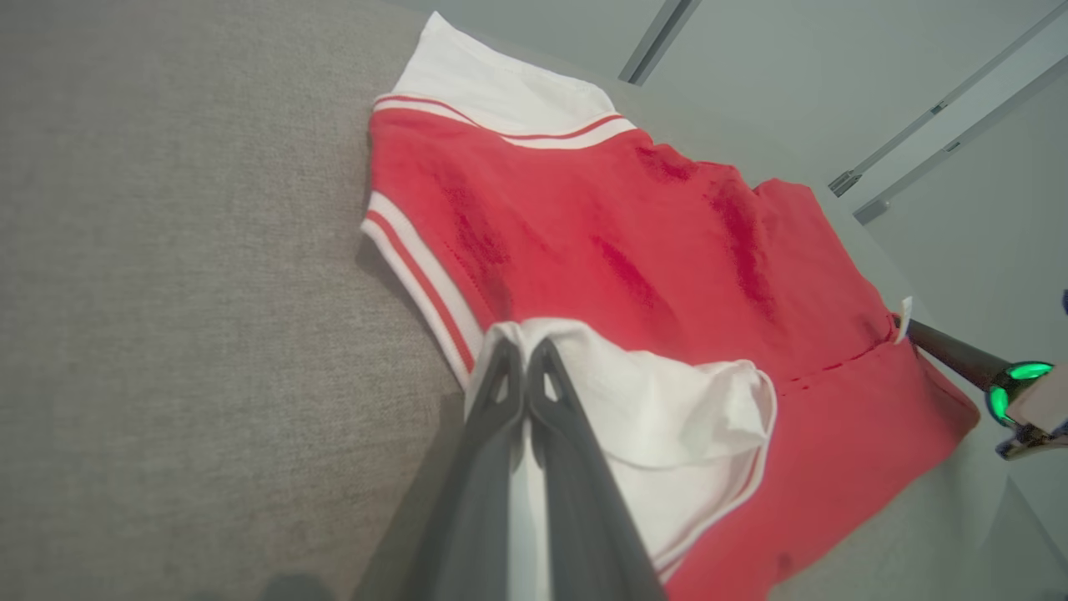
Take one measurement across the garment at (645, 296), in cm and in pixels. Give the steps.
Real span ≈ 31.4 cm
Opposite edges: (412, 59), (864, 519)
Apparent span = √((864 - 412)² + (519 - 59)²) = 645 px
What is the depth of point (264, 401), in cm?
10.6
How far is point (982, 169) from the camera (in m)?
0.934
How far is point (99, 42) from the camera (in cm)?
13.8
